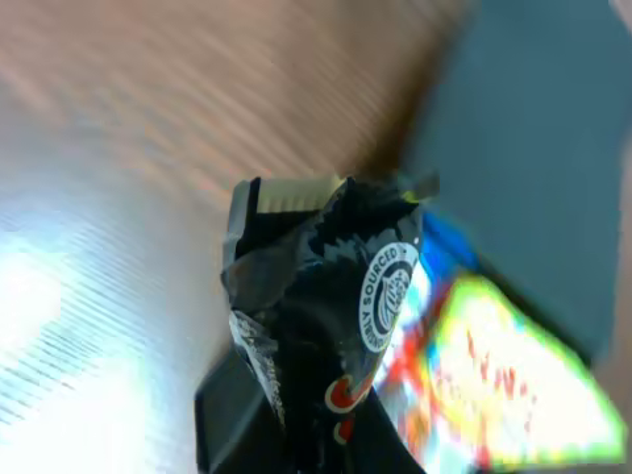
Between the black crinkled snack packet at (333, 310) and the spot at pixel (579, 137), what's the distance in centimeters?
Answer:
35.9 centimeters
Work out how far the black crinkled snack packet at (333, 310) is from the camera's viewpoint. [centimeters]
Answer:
6.4 centimeters
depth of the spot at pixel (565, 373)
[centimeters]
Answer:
25.5 centimeters
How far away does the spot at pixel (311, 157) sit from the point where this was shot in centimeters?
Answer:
28.2 centimeters
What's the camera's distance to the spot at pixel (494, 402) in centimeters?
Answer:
25.8 centimeters
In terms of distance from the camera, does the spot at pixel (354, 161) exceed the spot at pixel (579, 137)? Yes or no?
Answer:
no
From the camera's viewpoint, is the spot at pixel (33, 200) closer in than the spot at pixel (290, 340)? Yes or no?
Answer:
no
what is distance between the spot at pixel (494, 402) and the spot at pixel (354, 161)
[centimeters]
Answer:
17.6 centimeters
